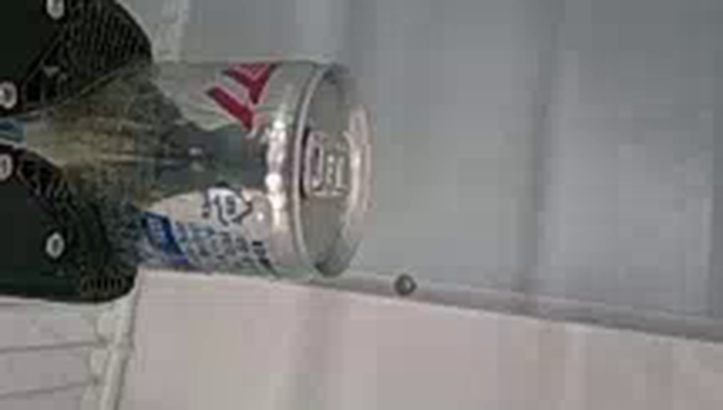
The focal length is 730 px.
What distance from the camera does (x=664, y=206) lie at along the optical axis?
30.7cm

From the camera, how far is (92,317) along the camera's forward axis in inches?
13.47

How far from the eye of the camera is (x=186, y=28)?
36.2 cm

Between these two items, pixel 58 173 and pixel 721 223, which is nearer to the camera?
pixel 58 173

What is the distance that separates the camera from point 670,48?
311 millimetres

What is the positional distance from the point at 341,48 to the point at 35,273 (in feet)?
0.730

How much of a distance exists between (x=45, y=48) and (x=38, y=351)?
0.223m

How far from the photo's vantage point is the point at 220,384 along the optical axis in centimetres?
33.1

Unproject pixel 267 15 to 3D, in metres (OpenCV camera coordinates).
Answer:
(-0.048, -0.096, 0.362)

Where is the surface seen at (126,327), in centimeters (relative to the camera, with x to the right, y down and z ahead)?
(-10.7, 5.5, 34.2)

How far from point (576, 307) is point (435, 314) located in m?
0.060

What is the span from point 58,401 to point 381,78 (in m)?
0.207

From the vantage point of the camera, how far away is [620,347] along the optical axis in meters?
0.287

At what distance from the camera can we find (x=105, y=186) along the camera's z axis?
158 mm

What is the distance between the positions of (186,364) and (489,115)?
0.577 feet

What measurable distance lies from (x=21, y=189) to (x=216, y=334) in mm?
192

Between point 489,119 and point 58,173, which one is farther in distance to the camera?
point 489,119

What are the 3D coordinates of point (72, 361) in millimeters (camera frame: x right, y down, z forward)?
(-131, 70, 341)

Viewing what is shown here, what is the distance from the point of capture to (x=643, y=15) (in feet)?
1.034

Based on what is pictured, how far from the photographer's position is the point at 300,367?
322 millimetres
